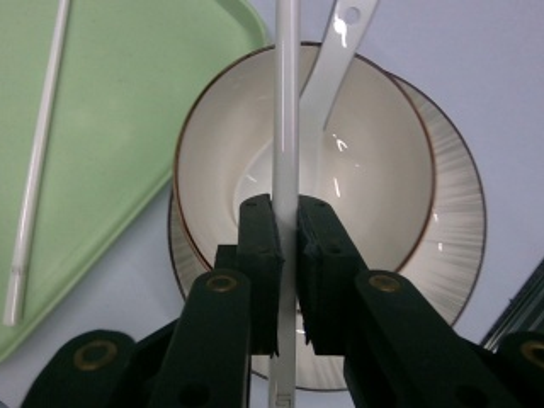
Which is farther out, the spot at [427, 201] or the spot at [288, 294]?
A: the spot at [288, 294] B: the spot at [427, 201]
B
Which is farther out, the spot at [466, 203] or the spot at [208, 123]?
A: the spot at [208, 123] B: the spot at [466, 203]
B
Which is farther out, the spot at [17, 289] or the spot at [458, 296]?
A: the spot at [458, 296] B: the spot at [17, 289]
A
Camera-to-spot at [216, 172] range?
A: 82mm B: 38mm C: 177mm
C
